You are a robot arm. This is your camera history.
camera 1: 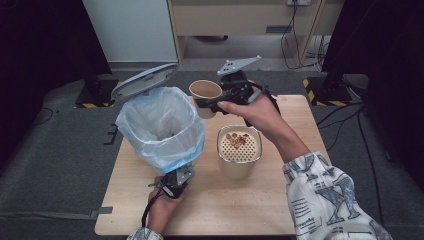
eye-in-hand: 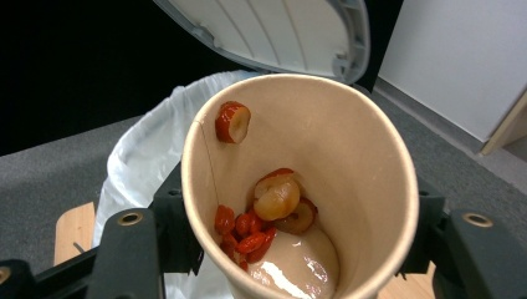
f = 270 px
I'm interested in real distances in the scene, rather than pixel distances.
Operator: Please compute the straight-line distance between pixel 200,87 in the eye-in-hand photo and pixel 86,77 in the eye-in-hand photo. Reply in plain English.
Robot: approx 38.6 in
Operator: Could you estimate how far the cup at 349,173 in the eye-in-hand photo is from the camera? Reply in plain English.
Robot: The camera is 4.3 in from the cup at 349,173 in the eye-in-hand photo.
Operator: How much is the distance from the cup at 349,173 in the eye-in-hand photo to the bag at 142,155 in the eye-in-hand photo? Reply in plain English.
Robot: My estimate is 8.7 in.
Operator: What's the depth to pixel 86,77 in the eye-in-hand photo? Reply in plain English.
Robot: Around 41.5 in.
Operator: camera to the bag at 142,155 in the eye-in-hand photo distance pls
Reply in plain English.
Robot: That's 10.6 in.
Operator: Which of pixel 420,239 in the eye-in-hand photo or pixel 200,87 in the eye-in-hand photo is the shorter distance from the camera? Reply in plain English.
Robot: That would be pixel 420,239 in the eye-in-hand photo.
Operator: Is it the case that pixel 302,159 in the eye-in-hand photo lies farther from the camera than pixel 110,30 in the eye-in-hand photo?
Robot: No
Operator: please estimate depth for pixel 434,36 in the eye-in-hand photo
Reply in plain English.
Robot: 53.4 in, roughly.
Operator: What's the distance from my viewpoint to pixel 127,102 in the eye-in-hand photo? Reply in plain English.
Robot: Pixel 127,102 in the eye-in-hand photo sits about 47.4 in away.
